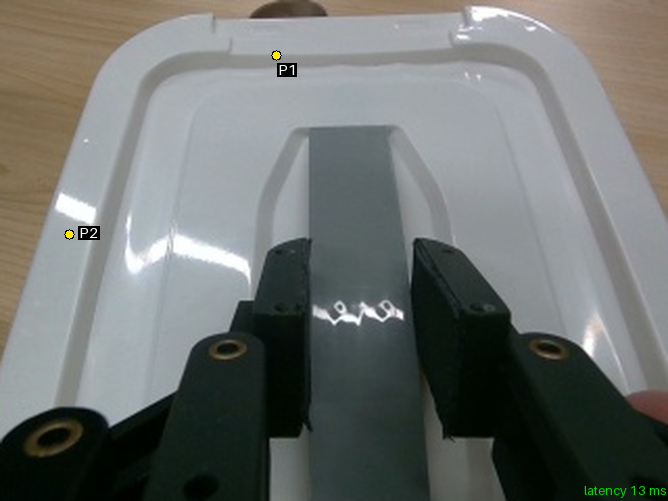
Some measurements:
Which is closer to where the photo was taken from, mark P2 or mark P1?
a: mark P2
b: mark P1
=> a: mark P2
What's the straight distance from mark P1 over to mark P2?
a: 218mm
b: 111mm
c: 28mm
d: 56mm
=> b: 111mm
